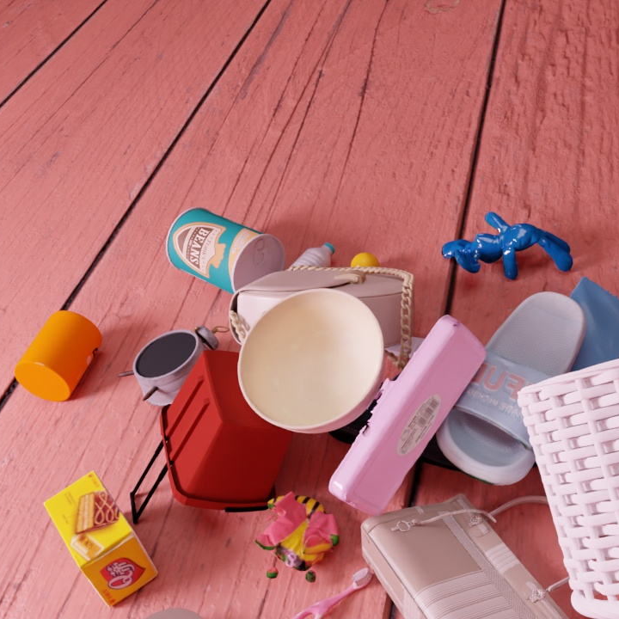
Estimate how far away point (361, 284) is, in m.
0.897
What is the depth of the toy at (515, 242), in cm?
104.6
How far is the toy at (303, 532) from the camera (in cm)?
80.2
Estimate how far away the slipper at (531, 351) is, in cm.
79.8
